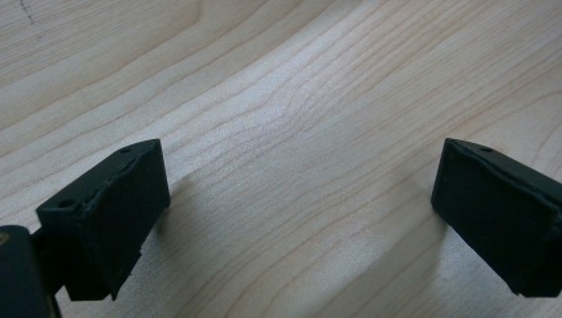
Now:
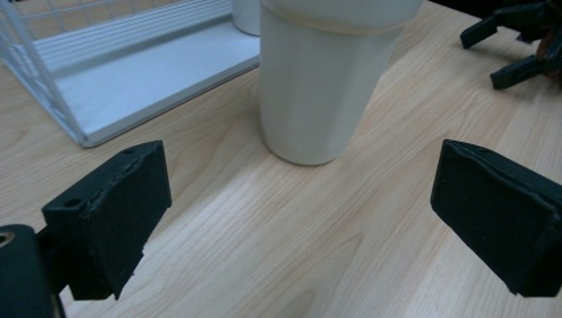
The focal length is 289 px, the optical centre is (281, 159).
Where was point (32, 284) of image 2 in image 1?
on the gripper
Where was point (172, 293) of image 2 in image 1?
[298, 122]
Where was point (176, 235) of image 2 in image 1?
[299, 53]
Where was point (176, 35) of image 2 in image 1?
out of view
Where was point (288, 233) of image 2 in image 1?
[458, 72]
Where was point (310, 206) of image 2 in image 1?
[493, 40]
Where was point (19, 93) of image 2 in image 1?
out of view
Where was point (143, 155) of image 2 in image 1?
on the gripper
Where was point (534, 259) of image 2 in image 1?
on the gripper
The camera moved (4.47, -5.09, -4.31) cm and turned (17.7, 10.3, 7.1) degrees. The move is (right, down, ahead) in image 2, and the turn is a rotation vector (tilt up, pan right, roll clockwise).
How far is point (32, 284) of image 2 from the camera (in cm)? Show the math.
In image 1: it moves with the camera, so can't triangulate
Depth by eye ≈ 4.6 cm
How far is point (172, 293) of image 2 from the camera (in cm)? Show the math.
In image 1: (298, 122)
Lens distortion: small
Corrected for the turn = (298, 122) rotated by (-17.7, -10.3, -7.1) degrees = (246, 214)
Parallax in y = 214 - 293 = -79 px
Pixels from centre = 214 - 159 = 55 px
Depth = (focal length * move down - pixels from centre * move ahead) / parallax = (289 * (-5.09) - 55 * (-4.31)) / (-79) = (-1471.01 - (-237.05)) / (-79) = -1233.96 / (-79) = 15.6 cm
